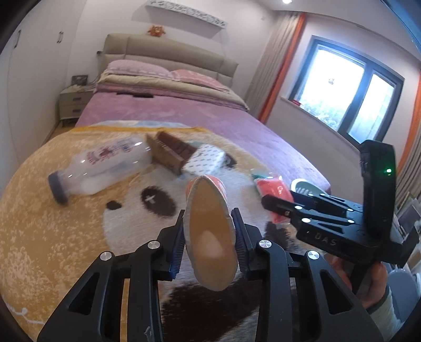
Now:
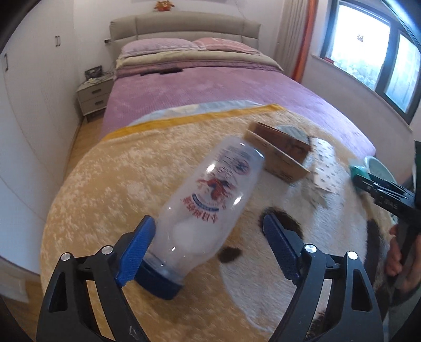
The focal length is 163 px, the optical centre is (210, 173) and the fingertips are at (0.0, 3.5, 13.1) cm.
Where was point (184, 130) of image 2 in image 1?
[119, 134]
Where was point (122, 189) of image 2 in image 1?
[69, 157]
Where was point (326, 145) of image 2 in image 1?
[214, 149]
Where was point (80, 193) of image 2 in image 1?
[45, 155]
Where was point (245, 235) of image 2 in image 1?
[128, 197]
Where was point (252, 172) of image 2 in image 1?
[133, 153]
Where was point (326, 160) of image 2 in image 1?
[205, 156]
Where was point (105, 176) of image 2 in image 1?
[62, 149]
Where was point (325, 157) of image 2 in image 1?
[205, 154]
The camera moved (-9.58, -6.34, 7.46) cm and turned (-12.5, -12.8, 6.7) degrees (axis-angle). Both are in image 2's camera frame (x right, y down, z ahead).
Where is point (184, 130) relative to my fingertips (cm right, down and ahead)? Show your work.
Same point in image 1: (119, 134)
Lens distortion: too large to triangulate
Estimated depth ≈ 23.0 cm
Right of the camera ≈ -3.9 cm
Down from the camera ≈ -6.3 cm
Offset = (right, down, depth) − fingertips = (-3.9, -6.3, 23.0) − (0.0, 3.5, 13.1) = (-3.9, -9.8, 9.9) cm
Is that point where the fingertips would close? no
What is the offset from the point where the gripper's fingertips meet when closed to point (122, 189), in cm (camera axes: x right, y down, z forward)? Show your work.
Same point in image 1: (69, 157)
Lens distortion: large, but it mostly cancels out here
With the camera's turn undone = (69, 157) rotated by (12.5, 12.8, -6.7) degrees = (117, 138)
Parallax in y = 138 − 189 = -51 px
Pixels from centre = 138 − 173 = -35 px
Depth = (focal length × move down − pixels from centre × move ahead) ÷ parallax = (163 × (-6.34) − (-35) × 7.46) ÷ (-51) = (-1033.42 − (-261.1)) ÷ (-51) = -772.32 ÷ (-51) = 15.1 cm
Right of the camera ≈ -9.2 cm
Down from the camera ≈ 1.6 cm
Offset = (right, down, depth) − fingertips = (-9.2, 1.6, 15.1) − (0.0, 3.5, 13.1) = (-9.2, -1.9, 2.0) cm
Is that point where the fingertips would close? no
